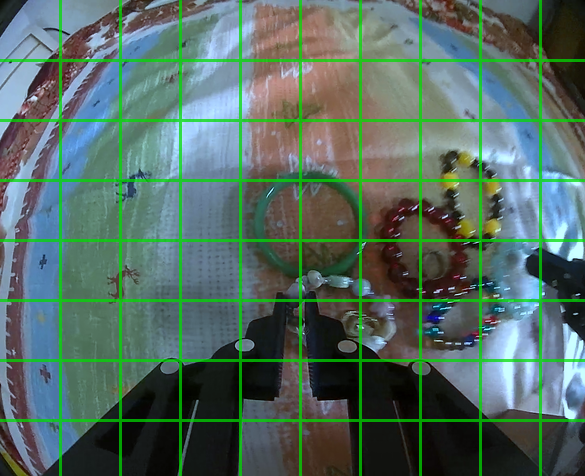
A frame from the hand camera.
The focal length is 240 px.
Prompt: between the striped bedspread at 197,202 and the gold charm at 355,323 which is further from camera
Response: the striped bedspread

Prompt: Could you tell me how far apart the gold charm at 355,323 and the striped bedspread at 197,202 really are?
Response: 12.8 centimetres

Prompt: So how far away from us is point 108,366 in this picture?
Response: 11.5 centimetres

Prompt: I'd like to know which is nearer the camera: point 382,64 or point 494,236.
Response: point 494,236

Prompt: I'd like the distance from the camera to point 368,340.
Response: 12.0 centimetres

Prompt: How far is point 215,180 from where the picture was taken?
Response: 16.2 centimetres

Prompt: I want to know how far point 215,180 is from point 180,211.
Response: 3.3 centimetres

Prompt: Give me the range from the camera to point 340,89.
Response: 19.5 centimetres

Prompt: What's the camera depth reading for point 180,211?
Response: 15.4 centimetres

